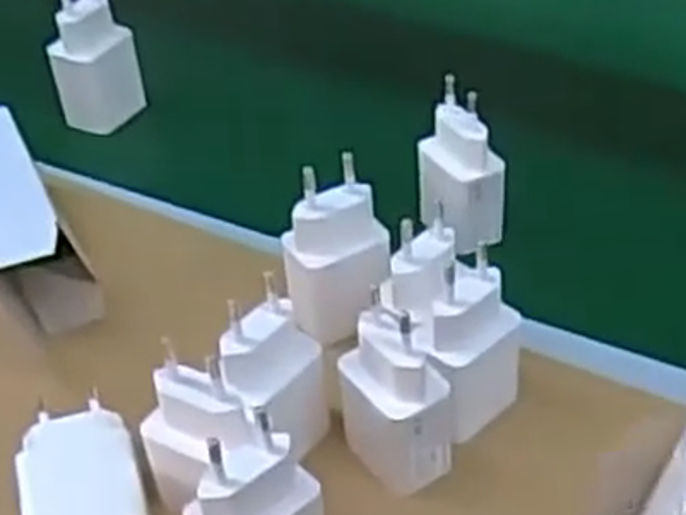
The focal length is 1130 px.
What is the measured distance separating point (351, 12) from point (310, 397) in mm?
493

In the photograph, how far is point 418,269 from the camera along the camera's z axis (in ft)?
1.400

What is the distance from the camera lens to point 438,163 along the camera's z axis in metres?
0.540

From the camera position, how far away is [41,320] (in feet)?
1.658

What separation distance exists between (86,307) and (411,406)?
0.584ft

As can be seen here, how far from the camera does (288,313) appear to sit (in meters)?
0.414

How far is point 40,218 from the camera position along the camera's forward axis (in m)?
0.504

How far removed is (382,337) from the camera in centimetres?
39.5

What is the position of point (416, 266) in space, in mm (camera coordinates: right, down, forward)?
(29, 4, 428)

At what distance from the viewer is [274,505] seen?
366 millimetres

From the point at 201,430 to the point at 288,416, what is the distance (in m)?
0.040

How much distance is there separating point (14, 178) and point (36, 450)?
0.471 ft

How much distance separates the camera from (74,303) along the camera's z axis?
20.23 inches

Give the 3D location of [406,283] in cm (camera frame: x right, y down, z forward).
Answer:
(2.5, 1.0, 43.0)

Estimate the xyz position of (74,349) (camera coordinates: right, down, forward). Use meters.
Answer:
(-0.108, 0.040, 0.494)

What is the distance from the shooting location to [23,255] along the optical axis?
1.584 ft
